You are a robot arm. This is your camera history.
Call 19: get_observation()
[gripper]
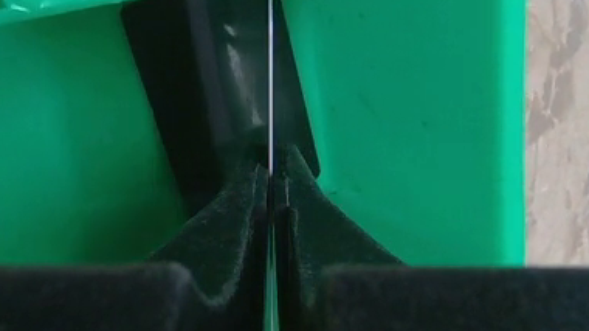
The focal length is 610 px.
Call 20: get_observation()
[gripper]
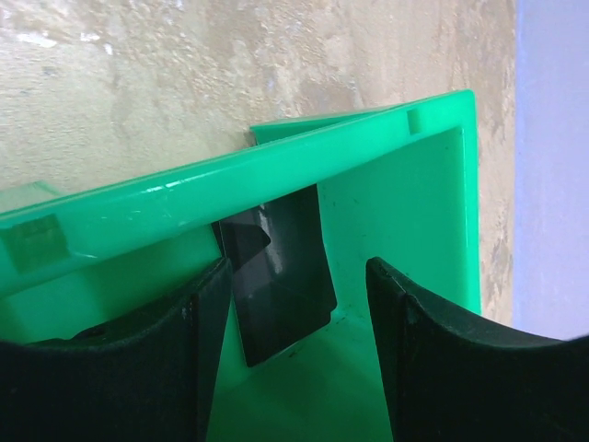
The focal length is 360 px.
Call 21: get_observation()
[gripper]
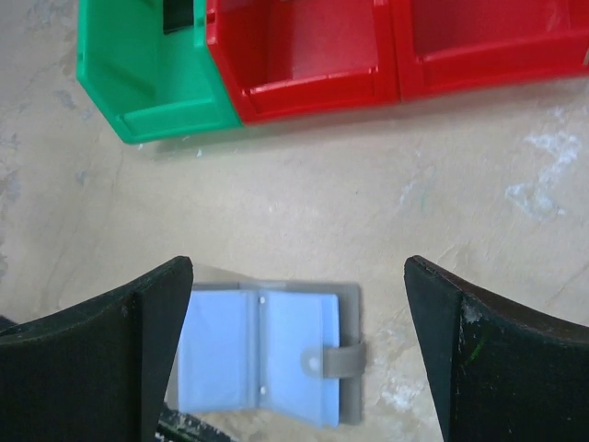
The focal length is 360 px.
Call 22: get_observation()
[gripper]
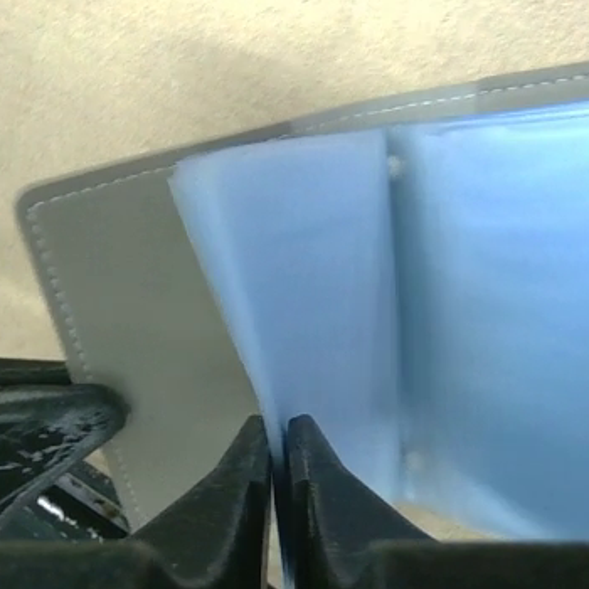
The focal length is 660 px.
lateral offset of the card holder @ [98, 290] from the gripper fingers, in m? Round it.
0.04 left

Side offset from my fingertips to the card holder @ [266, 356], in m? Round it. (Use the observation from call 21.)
0.03 left

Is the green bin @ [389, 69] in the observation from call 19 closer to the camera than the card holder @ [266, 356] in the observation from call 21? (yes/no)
yes

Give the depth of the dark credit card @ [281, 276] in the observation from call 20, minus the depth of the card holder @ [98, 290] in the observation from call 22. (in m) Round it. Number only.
0.03

